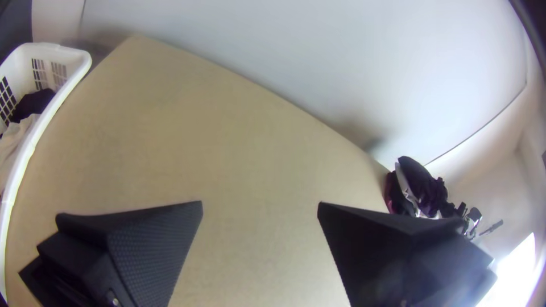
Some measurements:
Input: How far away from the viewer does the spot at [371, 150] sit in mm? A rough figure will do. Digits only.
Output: 878
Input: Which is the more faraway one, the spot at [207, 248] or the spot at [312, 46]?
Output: spot at [312, 46]
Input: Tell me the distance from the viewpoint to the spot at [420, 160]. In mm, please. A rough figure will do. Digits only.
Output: 894
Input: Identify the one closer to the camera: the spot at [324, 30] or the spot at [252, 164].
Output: spot at [252, 164]
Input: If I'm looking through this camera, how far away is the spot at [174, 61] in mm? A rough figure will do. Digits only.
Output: 393
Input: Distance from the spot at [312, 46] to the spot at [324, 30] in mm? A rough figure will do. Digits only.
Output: 65
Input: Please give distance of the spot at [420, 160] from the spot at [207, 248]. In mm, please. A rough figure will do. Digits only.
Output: 1230
